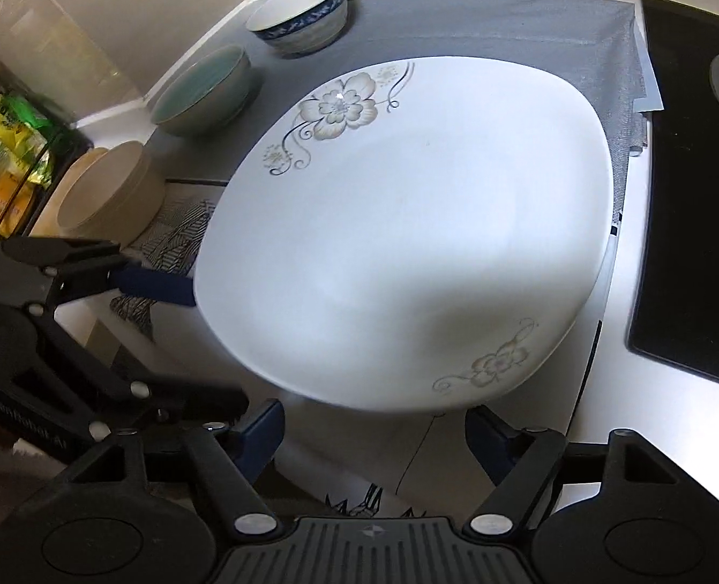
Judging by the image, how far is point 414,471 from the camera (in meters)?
0.164

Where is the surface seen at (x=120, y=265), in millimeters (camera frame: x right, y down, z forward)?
(-137, -17, 203)

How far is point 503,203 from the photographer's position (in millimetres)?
168

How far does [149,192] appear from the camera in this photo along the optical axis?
34.0 cm

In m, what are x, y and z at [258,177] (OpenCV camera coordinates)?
(-0.057, -0.064, 0.215)

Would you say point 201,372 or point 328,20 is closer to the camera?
point 201,372

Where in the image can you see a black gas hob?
(711, 212)

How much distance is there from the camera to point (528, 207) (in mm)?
157

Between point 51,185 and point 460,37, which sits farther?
point 51,185

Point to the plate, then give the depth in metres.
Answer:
(411, 234), 0.187 metres

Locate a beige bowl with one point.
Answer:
[105,191]

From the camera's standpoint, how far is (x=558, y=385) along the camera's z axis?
0.512ft

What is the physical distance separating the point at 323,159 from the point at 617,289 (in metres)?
0.168

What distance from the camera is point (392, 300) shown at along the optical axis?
0.572ft

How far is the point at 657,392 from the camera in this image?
136mm

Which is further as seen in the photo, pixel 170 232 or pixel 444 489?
pixel 170 232

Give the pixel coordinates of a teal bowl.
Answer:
(202, 89)

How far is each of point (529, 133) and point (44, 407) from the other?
0.218 metres

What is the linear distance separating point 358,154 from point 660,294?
0.173m

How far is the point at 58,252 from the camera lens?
17.7 cm

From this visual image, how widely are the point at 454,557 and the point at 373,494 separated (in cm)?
13.0

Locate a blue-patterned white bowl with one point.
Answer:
(301, 14)
